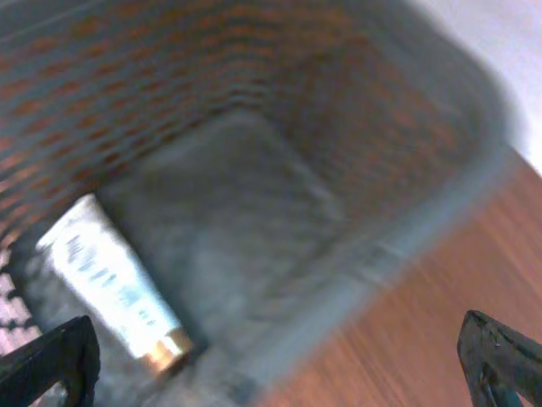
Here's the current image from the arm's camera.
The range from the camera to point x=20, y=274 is 40 centimetres.
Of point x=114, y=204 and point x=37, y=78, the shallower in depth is point x=37, y=78.
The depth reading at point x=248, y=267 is 44 centimetres.
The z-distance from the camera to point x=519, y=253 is 52 centimetres.
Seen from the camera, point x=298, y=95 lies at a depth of 41 centimetres.
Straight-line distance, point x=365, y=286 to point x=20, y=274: 38 centimetres.
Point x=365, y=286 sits 19 centimetres from the camera.
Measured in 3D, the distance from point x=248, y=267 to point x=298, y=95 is 21 centimetres.
